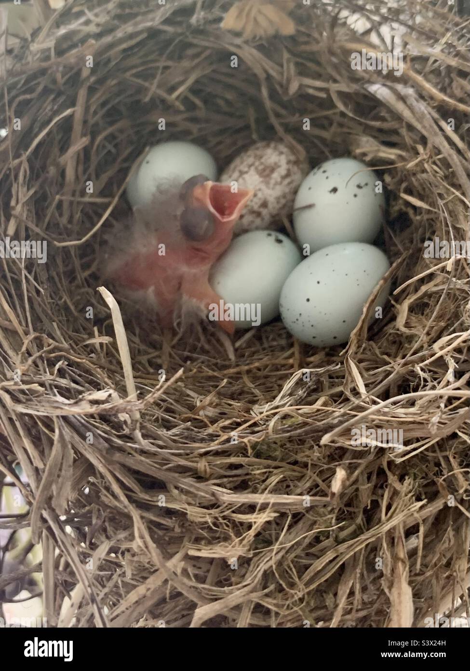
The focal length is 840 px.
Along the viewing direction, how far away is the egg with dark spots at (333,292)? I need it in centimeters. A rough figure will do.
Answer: 12
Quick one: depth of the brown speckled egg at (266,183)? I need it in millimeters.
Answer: 137
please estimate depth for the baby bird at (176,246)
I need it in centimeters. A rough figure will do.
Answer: 14
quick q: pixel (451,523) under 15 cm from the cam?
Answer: Yes
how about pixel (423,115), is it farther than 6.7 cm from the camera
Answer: Yes
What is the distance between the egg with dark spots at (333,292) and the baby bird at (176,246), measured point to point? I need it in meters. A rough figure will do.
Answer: 0.03
